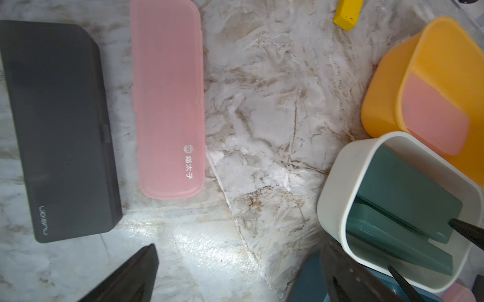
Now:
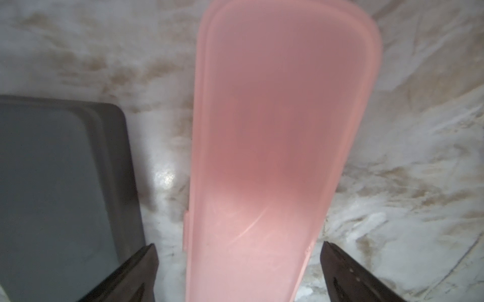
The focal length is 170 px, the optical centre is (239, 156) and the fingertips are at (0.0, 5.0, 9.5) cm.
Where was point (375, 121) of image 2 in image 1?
[217, 46]
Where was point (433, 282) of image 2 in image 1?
[290, 138]
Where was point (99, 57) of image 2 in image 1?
[86, 22]
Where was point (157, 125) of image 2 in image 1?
[115, 51]
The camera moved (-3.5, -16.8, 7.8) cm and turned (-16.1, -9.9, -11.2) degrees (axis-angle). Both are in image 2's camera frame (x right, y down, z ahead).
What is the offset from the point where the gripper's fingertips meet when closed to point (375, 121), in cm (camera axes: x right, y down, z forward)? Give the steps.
Same point in image 1: (217, 46)
Lens distortion: small, but non-square pixels can throw off triangulation
Depth by eye ≈ 9.2 cm
Right of the camera = (x - centre x) * depth / focal length = (375 - 239) * 9.2 / 170 = 7.4 cm
Down from the camera = (y - centre y) * depth / focal length = (121 - 156) * 9.2 / 170 = -1.9 cm
From the fingertips = (right, down, depth) - fingertips = (7.4, -1.9, 9.2) - (0.0, 5.0, 9.5) = (7.4, -6.9, -0.3) cm
If I closed now, would that point be between the fingertips? no
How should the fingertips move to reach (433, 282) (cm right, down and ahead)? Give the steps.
Same point in image 1: (290, 138)
Lens distortion: small
Without the rotation = (290, 138) rotated by (16.1, 9.9, 11.2) degrees = (337, 99)
Parallax in y = 99 - 282 = -183 px
Pixels from centre = 99 - 156 = -57 px
Depth = (focal length * move down - pixels from centre * move ahead) / parallax = (170 * (-16.8) - (-57) * 7.8) / (-183) = (-2856 - (-444.6)) / (-183) = -2411.4 / (-183) = 13.2 cm
Right of the camera ≈ 15.1 cm
Down from the camera ≈ 9.1 cm
From the fingertips = (right, down, depth) - fingertips = (15.1, 9.1, 13.2) - (0.0, 5.0, 9.5) = (15.1, 4.1, 3.7) cm
If I closed now, would that point be between the fingertips? no
